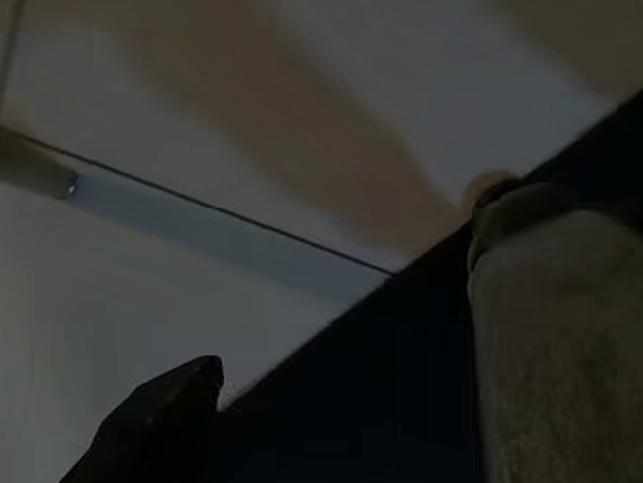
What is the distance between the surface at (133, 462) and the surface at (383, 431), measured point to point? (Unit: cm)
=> 44.4 cm
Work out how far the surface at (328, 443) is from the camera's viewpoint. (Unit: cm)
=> 51.2 cm
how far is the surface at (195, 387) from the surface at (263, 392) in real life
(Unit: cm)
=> 43.0 cm
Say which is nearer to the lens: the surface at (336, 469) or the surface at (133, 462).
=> The surface at (133, 462)
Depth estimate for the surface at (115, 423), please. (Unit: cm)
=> 8.9 cm
